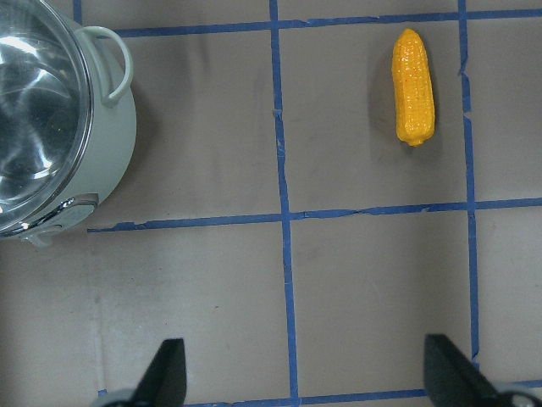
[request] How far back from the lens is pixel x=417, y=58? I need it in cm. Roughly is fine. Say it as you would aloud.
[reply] Forty-six centimetres
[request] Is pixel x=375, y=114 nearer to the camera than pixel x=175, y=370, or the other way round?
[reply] Pixel x=175, y=370
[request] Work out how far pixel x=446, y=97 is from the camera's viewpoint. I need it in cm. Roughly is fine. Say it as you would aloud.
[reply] Forty-nine centimetres
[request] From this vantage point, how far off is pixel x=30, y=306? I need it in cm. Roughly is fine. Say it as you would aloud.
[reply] Forty-nine centimetres
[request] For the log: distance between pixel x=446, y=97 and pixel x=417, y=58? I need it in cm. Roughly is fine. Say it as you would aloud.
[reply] Seven centimetres
